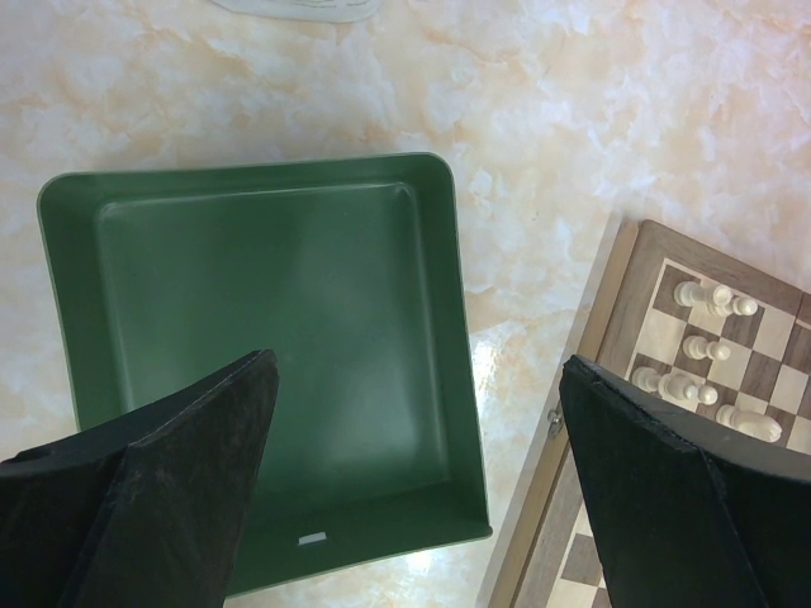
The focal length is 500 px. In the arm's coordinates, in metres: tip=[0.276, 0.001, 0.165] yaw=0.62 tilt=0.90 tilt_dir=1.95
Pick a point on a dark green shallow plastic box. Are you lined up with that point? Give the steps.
Dark green shallow plastic box: at (319, 262)
Spot straight below the gripper: (347, 336)
Error right in the picture ≈ -0.016 m
Error up in the picture ≈ 0.043 m
Picture right, in the arm's axes = (cos(yaw), sin(yaw)) = (cos(0.62), sin(0.62)) = (0.814, 0.581)
Picture up, in the arm's axes = (-sin(yaw), cos(yaw)) = (-0.581, 0.814)
Move = error right · picture right + error up · picture up = -0.016 · (0.814, 0.581) + 0.043 · (-0.581, 0.814) = (-0.038, 0.026) m
New position = tip + move = (0.276, 0.001) + (-0.038, 0.026) = (0.238, 0.027) m
Distance to move = √((-0.038)² + 0.026²) = 0.046 m
Lined up (within 0.02 m)? 0.046 ≥ 0.02, so no
